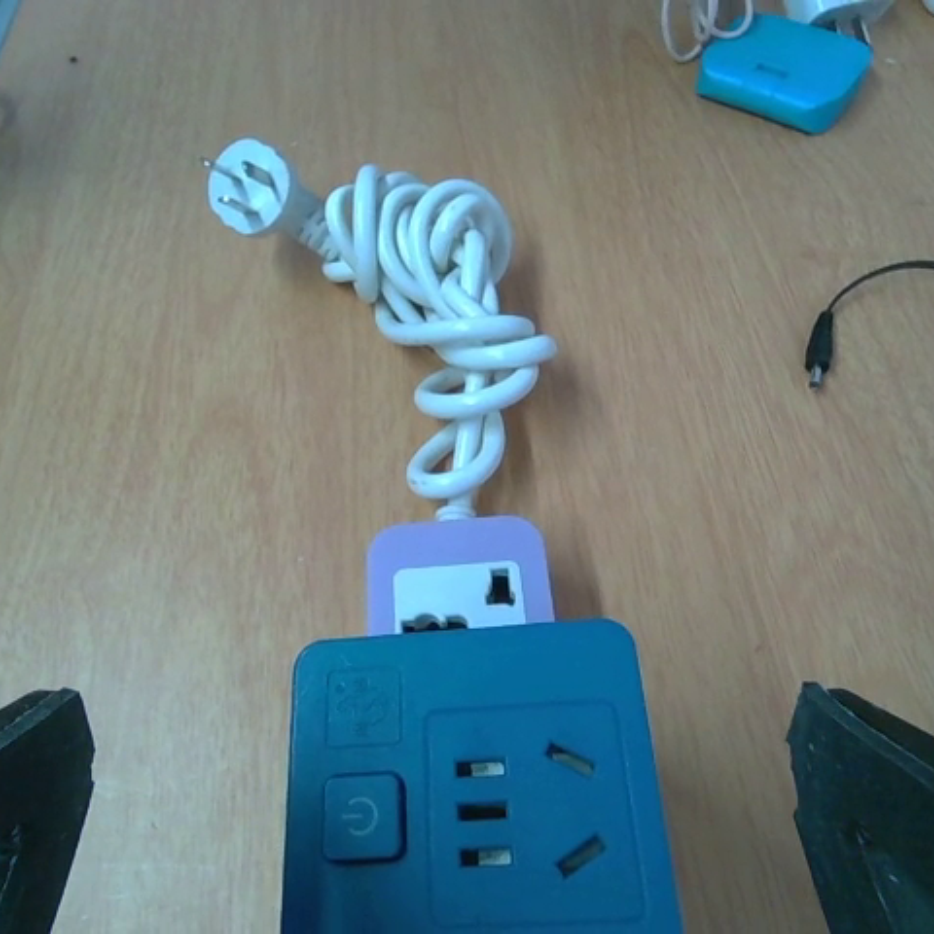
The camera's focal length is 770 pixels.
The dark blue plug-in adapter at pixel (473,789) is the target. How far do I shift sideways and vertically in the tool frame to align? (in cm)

0.6 cm to the right and 2.6 cm down.

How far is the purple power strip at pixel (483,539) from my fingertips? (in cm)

Around 11.5 cm.

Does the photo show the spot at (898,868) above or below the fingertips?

Below.

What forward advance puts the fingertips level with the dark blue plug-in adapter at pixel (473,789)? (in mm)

Around 14 mm.

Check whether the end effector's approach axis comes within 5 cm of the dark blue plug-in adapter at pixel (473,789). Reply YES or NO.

YES.

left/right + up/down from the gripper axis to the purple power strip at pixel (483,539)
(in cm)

1.2 cm to the right and 3.8 cm down.

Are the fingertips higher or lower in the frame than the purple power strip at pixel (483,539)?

Lower.

